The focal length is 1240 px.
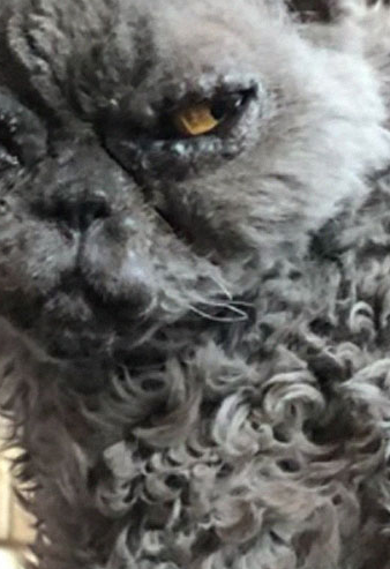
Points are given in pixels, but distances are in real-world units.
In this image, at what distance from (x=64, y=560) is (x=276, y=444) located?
0.10 meters

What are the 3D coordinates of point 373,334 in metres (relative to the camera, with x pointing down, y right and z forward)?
(0.02, 0.07, 0.46)

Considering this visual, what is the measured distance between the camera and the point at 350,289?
0.47 meters

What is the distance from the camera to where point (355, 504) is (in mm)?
442

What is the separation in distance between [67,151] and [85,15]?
0.16 feet

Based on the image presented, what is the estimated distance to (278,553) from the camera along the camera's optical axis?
17.3 inches

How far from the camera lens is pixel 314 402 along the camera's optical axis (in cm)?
46

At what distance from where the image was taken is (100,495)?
47cm

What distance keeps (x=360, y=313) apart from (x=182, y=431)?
79mm

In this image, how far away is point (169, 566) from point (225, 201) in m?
0.13

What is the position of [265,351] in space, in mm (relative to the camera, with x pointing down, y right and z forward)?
(25, 27, 465)

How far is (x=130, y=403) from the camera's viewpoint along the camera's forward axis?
0.47m

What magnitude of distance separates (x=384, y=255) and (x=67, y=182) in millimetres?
122

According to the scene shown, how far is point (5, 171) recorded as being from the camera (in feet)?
1.49

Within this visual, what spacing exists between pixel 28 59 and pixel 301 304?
13cm

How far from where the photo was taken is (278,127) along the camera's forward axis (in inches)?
18.1

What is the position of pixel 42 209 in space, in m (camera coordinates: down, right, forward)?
(-0.03, -0.06, 0.45)

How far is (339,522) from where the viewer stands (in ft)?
1.44
